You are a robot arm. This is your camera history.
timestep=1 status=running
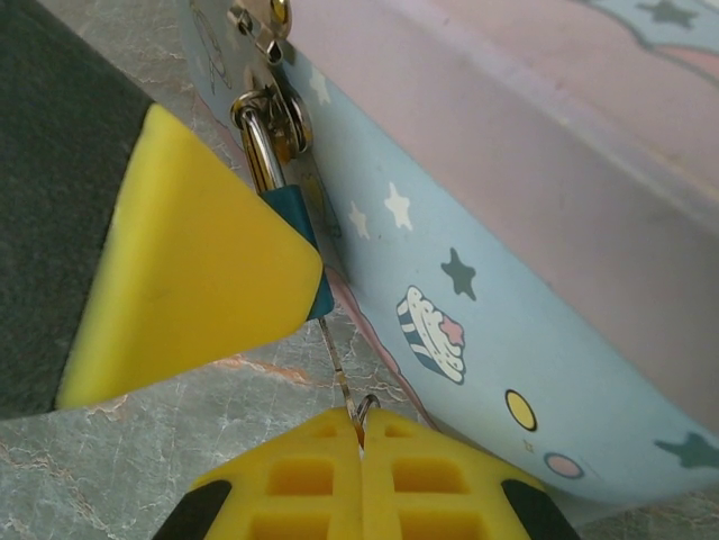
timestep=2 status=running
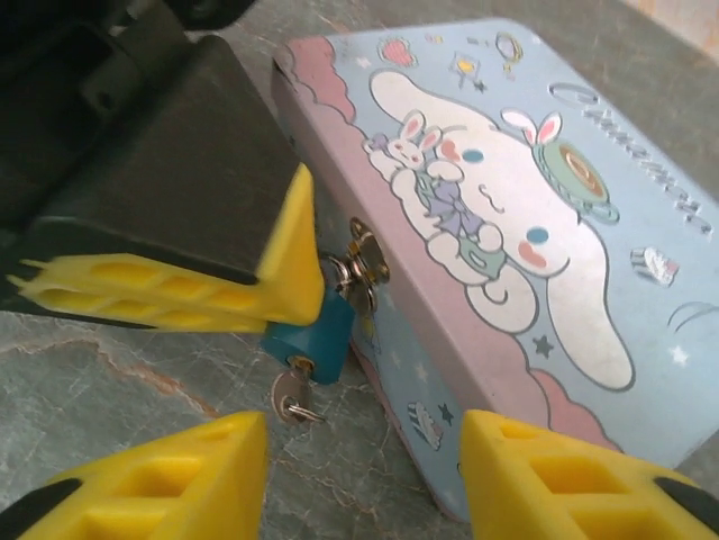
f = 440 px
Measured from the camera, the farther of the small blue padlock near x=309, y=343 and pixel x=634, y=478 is the small blue padlock near x=309, y=343.
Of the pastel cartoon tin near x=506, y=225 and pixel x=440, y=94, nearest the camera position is the pastel cartoon tin near x=506, y=225.
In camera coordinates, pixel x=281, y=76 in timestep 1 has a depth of 76 millimeters.
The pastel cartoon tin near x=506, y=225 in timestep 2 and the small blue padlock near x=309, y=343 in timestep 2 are 69 millimeters apart.
